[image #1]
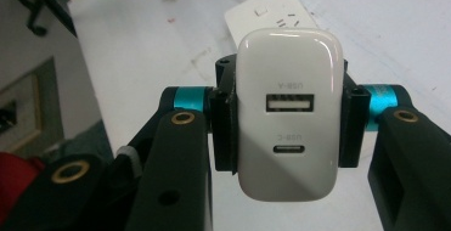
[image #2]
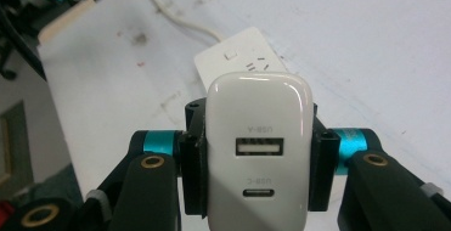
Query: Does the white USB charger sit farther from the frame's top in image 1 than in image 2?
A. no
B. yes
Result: A
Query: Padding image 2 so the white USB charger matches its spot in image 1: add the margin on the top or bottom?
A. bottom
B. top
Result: A
